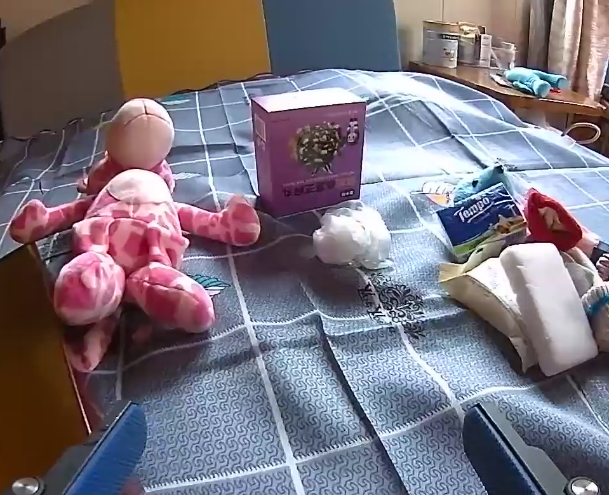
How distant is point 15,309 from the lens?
281 mm

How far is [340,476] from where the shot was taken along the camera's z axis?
180mm

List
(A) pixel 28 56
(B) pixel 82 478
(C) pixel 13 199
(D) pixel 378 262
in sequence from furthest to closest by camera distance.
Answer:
(A) pixel 28 56, (C) pixel 13 199, (D) pixel 378 262, (B) pixel 82 478

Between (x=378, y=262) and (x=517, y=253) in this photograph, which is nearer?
(x=517, y=253)

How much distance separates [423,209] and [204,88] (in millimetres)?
719

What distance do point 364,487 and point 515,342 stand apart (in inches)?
5.79

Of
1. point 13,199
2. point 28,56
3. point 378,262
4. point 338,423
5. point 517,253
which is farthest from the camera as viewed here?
point 28,56

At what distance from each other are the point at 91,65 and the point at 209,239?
78.2 cm

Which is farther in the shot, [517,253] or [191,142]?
[191,142]

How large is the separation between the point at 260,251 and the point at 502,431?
0.960 feet

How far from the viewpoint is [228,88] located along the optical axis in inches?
32.25

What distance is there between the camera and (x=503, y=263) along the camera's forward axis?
0.853 feet

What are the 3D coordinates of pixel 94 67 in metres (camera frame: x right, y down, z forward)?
(-0.527, -0.475, 0.818)

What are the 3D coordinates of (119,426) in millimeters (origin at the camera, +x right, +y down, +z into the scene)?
(-51, 47, 89)

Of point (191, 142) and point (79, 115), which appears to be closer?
point (191, 142)

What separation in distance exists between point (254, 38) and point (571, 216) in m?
0.873

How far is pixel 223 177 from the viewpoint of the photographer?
51.5 centimetres

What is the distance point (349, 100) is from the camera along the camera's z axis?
1.208ft

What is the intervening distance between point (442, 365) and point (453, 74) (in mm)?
1135

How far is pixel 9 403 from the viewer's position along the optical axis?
0.681ft

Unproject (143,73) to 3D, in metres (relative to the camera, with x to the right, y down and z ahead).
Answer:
(-0.399, -0.448, 0.858)

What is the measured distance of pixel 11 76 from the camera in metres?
0.761

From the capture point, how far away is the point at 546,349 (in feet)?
0.720
